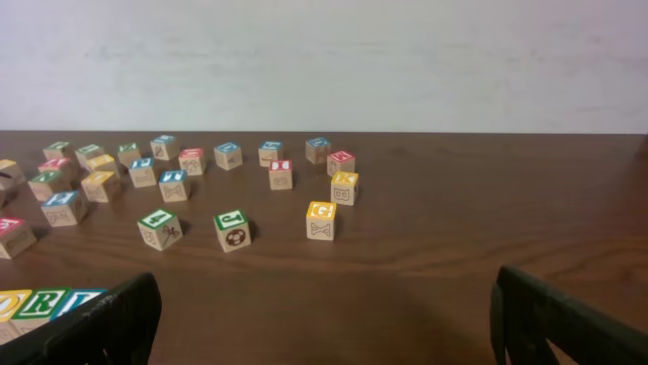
From the camera's point of view, which is nearer: the spot at pixel x=454, y=219 or the spot at pixel x=114, y=336?

The spot at pixel x=114, y=336.

Which one is closer to the lens, the spot at pixel x=55, y=215 or the spot at pixel x=65, y=124, in this image?

The spot at pixel x=55, y=215.

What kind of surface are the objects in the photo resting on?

A dark brown tabletop

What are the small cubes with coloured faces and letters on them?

They are toy alphabet blocks.

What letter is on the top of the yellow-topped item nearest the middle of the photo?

It has the letter G on its top.

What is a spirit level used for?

It is used to check whether a surface is perfectly horizontal or vertical.

Estimate how far from the lens the lone yellow block at x=321, y=220 is. Use cm.

34.8 cm.

